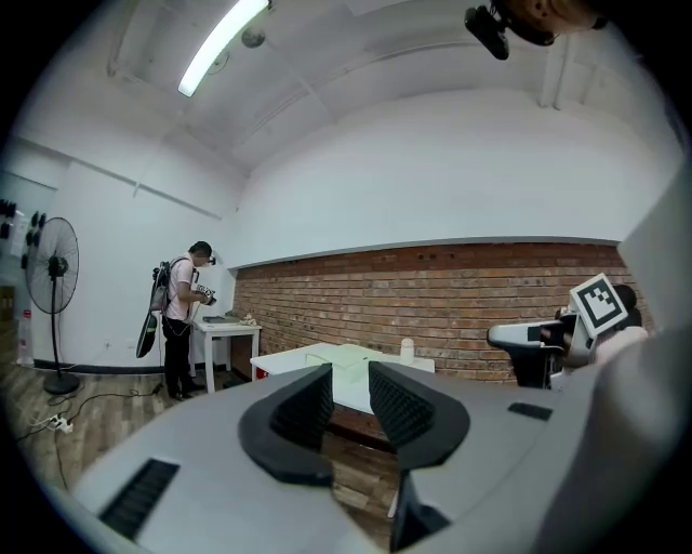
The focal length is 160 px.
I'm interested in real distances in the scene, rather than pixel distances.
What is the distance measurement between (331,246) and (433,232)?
0.662 meters

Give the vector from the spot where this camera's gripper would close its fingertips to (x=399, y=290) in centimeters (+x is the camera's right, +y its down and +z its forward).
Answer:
(31.3, 1.9, 89.4)

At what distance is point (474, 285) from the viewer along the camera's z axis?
2.619ft

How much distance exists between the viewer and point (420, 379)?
0.079m

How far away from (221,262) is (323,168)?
184.1 cm

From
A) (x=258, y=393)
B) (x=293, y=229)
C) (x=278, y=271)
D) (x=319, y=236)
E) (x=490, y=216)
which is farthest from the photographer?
(x=278, y=271)

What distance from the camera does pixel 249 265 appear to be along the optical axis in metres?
1.723

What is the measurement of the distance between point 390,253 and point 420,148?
0.793 metres

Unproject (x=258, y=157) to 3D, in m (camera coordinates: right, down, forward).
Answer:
(-1.399, -1.903, 2.013)

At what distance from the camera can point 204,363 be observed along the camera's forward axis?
5.046ft

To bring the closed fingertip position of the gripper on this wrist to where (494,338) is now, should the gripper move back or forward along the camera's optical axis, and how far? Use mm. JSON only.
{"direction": "forward", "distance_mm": 68}

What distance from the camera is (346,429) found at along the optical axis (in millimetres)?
954

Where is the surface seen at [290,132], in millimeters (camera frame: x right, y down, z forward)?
(-759, -1912, 1636)

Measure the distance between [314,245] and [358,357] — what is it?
0.852 meters

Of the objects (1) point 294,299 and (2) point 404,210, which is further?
(1) point 294,299

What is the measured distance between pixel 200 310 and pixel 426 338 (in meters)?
2.444

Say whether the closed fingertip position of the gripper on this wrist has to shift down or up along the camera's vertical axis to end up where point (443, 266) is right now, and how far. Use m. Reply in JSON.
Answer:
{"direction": "up", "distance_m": 0.128}

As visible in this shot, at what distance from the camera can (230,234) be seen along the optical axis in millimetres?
2077

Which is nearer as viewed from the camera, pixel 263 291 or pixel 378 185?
pixel 378 185

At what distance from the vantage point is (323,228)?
3.906 feet

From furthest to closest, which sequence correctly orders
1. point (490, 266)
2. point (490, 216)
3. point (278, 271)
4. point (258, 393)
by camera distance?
point (278, 271), point (490, 266), point (490, 216), point (258, 393)

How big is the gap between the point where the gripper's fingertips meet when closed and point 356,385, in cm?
58.5

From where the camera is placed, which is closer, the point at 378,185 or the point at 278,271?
the point at 378,185

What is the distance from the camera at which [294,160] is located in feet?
5.354

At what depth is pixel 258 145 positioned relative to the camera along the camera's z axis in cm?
179.8

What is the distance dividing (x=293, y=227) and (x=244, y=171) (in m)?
2.068

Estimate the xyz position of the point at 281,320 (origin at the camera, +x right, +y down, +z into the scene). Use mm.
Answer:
(-631, 395, 1452)
